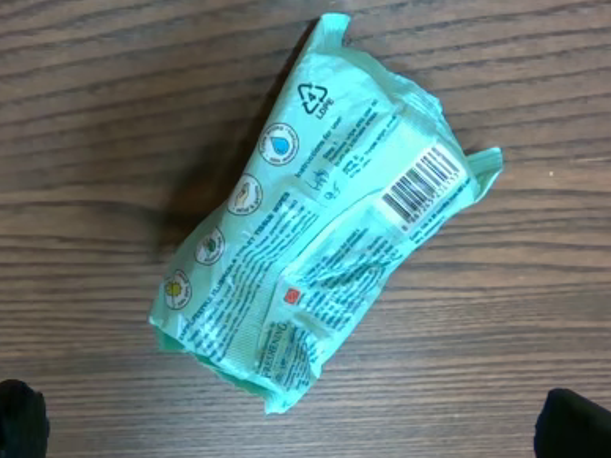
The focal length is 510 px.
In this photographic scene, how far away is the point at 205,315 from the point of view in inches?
6.32

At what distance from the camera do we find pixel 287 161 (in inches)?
6.15

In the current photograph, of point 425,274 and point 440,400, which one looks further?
point 440,400

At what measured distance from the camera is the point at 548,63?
179mm

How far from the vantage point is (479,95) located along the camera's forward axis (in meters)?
0.181

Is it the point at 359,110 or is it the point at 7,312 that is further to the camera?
the point at 7,312

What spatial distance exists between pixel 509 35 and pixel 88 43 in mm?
140

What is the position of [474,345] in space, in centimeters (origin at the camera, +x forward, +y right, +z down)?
(22.1, 7.2, 5.0)

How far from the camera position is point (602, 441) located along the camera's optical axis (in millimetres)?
78

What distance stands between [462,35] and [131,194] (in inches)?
5.04

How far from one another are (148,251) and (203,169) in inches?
1.55

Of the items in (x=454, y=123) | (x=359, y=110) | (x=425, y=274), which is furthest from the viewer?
(x=425, y=274)

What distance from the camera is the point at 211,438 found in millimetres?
231

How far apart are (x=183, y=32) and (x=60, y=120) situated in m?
0.053

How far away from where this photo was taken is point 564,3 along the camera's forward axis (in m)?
0.172

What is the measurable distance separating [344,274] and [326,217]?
0.080 feet

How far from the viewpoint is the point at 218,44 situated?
169 millimetres

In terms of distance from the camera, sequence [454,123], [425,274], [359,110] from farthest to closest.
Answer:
[425,274]
[454,123]
[359,110]

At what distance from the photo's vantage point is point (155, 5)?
163 millimetres

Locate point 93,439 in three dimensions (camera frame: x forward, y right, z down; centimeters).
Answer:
(22.7, -9.6, 9.6)

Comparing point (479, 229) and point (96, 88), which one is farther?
point (479, 229)

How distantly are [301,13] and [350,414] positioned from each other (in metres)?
0.168

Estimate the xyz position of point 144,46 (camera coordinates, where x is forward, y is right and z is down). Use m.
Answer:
(0.167, -0.053, -0.060)
